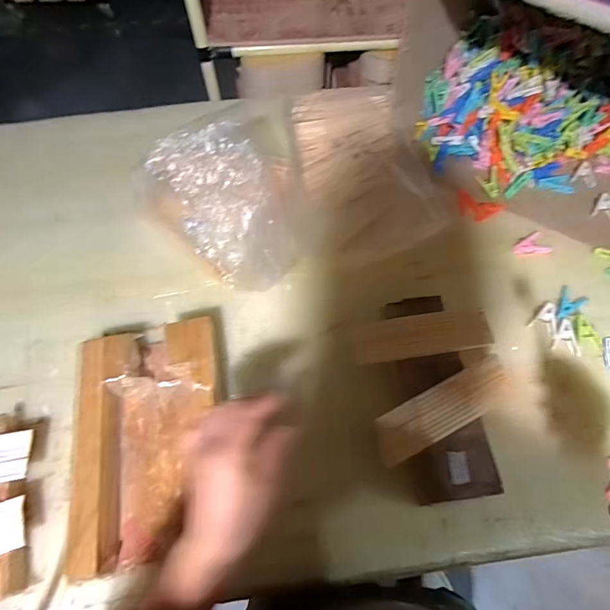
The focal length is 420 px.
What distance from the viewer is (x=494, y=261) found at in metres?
0.66

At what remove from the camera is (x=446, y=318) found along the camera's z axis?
0.50 metres

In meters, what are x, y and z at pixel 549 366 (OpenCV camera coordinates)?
(0.335, 0.085, 0.569)

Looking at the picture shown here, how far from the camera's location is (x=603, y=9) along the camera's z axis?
459 mm

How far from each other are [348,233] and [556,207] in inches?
14.53

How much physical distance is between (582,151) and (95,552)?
3.117 feet

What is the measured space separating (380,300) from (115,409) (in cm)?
40.6

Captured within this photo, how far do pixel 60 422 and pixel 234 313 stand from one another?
0.902 ft

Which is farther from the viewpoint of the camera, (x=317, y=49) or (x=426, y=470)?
(x=317, y=49)

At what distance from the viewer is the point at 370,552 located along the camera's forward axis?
1.541 ft

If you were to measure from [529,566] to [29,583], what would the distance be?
1.19 metres

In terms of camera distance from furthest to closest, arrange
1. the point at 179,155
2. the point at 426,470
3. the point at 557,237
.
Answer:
the point at 557,237 > the point at 179,155 > the point at 426,470

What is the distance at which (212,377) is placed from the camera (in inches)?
20.29

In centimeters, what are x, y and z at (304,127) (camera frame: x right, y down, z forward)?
(-0.1, -30.6, 71.6)

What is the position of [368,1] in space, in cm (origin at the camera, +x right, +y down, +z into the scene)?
(15.4, -74.1, 101.4)

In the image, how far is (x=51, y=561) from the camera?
483 millimetres

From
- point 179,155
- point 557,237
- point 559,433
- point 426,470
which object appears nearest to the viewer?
point 426,470

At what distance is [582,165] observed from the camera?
2.450ft

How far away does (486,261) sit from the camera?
65.2 centimetres

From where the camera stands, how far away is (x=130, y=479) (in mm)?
506

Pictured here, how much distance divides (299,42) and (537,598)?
149.6 cm

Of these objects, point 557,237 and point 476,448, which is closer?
point 476,448

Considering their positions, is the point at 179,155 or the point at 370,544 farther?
the point at 179,155
